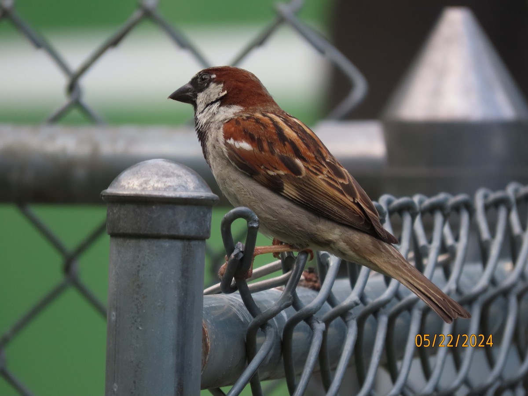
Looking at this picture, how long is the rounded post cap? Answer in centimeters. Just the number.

4.8

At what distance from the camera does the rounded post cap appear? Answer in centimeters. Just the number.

50.9

